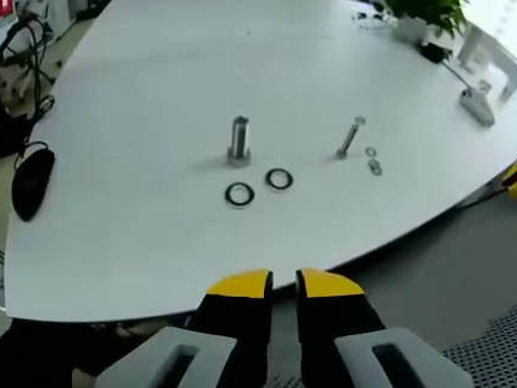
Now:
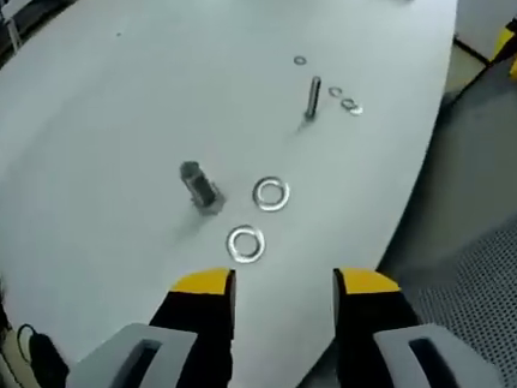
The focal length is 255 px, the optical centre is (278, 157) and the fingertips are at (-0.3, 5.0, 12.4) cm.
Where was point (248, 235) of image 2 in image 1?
[247, 192]
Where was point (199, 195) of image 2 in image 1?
[236, 144]
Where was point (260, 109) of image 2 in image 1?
[310, 131]
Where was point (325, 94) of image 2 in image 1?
[361, 148]
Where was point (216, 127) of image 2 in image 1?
[274, 123]
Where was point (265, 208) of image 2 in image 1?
[270, 186]
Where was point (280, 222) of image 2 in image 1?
[273, 199]
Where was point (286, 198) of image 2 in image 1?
[287, 189]
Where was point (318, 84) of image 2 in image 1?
[356, 130]
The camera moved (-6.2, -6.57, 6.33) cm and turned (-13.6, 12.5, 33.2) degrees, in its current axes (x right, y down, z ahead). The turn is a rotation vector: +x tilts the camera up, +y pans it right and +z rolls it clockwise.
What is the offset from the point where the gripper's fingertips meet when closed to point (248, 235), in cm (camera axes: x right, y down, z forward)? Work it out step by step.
Same point in image 1: (247, 192)
Lens distortion: small
Without the rotation = (247, 192) rotated by (13.6, -12.5, -33.2) degrees = (200, 162)
Parallax in y = 162 − 235 = -73 px
Pixels from centre = 162 − 157 = 5 px
Depth = (focal length × move down − pixels from centre × move ahead) / parallax = (255 × (-6.57) − 5 × 6.33) / (-73) = (-1675.35 − 31.65) / (-73) = -1707 / (-73) = 23.4 cm
Right of the camera ≈ -2.8 cm
Down from the camera ≈ 7.4 cm
Offset = (right, down, depth) − fingertips = (-2.8, 7.4, 23.4) − (-0.3, 5.0, 12.4) = (-2.5, 2.4, 11.0) cm
Between the fingers? no
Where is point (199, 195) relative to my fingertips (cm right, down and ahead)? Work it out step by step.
Same point in image 1: (236, 144)
Lens distortion: small
Without the rotation = (236, 144) rotated by (13.6, -12.5, -33.2) degrees = (158, 127)
Parallax in y = 127 − 195 = -68 px
Pixels from centre = 127 − 157 = -30 px
Depth = (focal length × move down − pixels from centre × move ahead) / parallax = (255 × (-6.57) − (-30) × 6.33) / (-68) = (-1675.35 − (-189.9)) / (-68) = -1485.45 / (-68) = 21.8 cm
Right of the camera ≈ -7.1 cm
Down from the camera ≈ 3.4 cm
Offset = (right, down, depth) − fingertips = (-7.1, 3.4, 21.8) − (-0.3, 5.0, 12.4) = (-6.8, -1.6, 9.4) cm
Between the fingers? no
